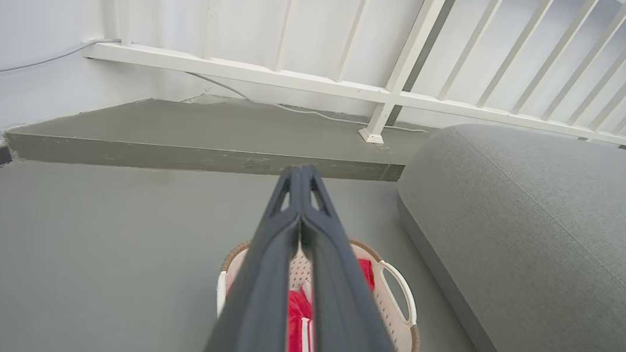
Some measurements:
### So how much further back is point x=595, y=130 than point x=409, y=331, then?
85.3 centimetres

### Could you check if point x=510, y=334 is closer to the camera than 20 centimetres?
Nope

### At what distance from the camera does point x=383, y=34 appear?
101.4 centimetres

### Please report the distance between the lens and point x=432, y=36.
103.5 centimetres

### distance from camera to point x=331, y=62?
105.6 centimetres

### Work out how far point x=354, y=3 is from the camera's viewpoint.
94.0 centimetres

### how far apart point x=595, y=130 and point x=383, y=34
109.5 centimetres

